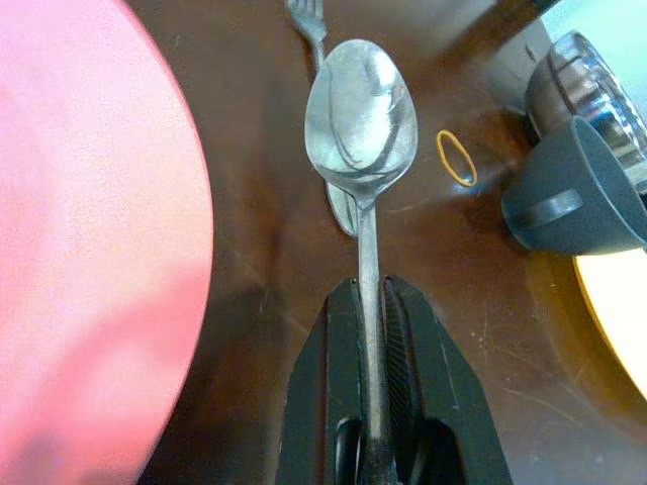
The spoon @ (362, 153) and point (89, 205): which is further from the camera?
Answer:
It's the spoon @ (362, 153).
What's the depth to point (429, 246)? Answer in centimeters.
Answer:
Roughly 21.9cm.
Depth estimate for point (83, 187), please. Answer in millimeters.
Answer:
It's about 105mm away.
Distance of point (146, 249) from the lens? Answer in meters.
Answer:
Estimated at 0.102m.
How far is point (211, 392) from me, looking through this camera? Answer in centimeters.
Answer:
12.1cm or so.
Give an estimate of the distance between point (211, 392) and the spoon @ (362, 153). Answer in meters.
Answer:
It comes to 0.086m.
